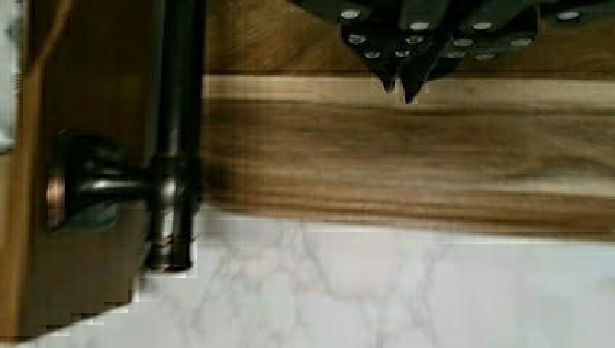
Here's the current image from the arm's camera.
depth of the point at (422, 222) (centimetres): 26.7
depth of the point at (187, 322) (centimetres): 29.8
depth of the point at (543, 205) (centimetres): 25.6
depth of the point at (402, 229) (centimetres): 28.0
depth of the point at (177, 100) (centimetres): 22.5
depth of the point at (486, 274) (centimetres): 26.9
